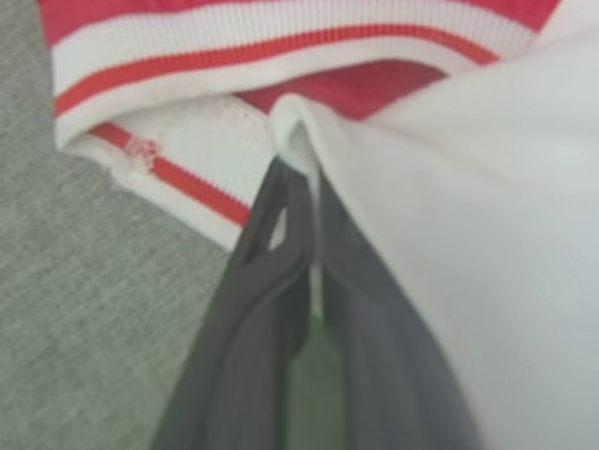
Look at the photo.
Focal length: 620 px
how far away is the surface at (55, 205) from the camera in this shot
Roughly is fine.
About 12 cm.
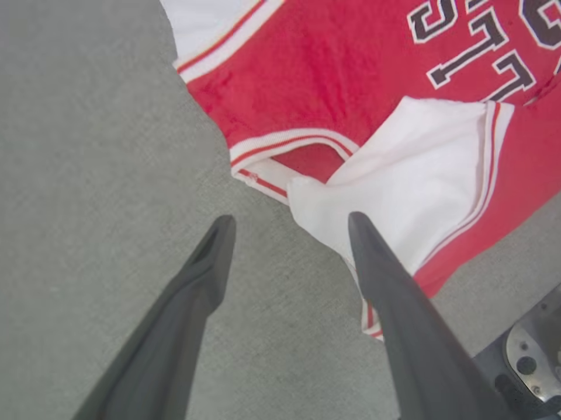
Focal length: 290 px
how far away is the surface at (92, 226) from the camera in this shot
Roughly is fine.
About 22 cm.
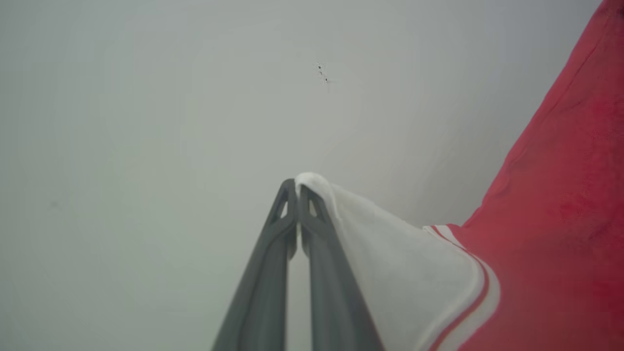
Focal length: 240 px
how far away is the plain pale wall @ (170, 122) from the camera in this shot
Roughly is fine.
About 40 cm.
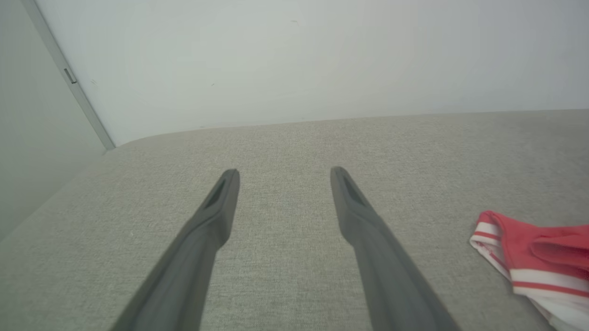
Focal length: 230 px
how far away is the surface at (326, 274) from the camera in this shot
Roughly is fine.
About 18 cm.
